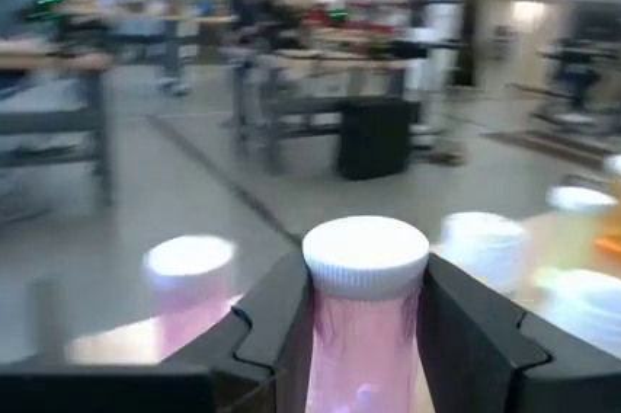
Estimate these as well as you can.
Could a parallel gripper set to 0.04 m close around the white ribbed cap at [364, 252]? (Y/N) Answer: Y
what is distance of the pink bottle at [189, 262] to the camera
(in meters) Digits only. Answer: 0.157
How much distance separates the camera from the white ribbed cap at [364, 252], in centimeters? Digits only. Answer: 9.6
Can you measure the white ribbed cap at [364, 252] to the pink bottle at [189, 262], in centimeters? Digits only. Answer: 8.1
